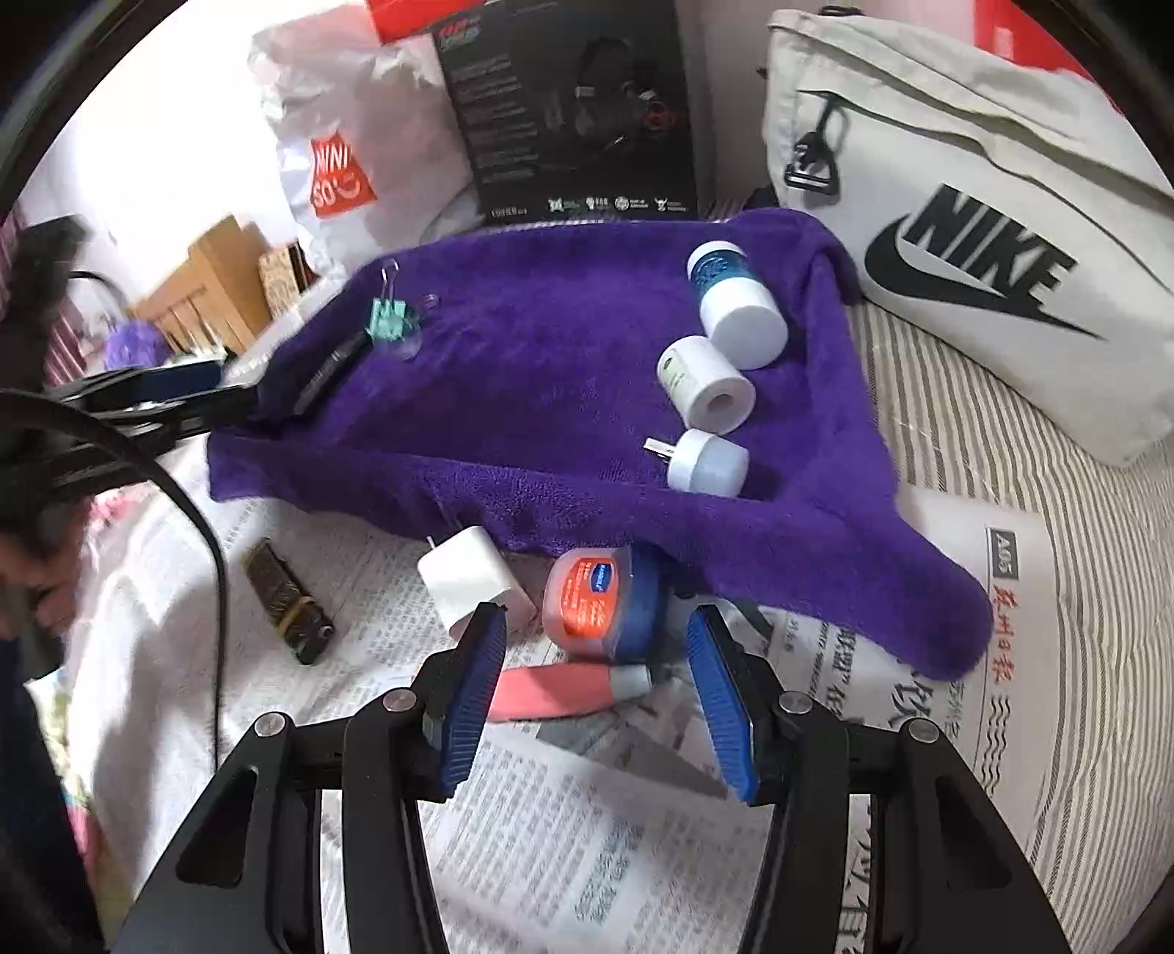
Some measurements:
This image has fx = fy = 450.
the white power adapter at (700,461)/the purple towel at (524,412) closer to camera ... the white power adapter
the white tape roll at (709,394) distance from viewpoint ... 6.2 in
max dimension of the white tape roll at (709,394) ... 1.6 in
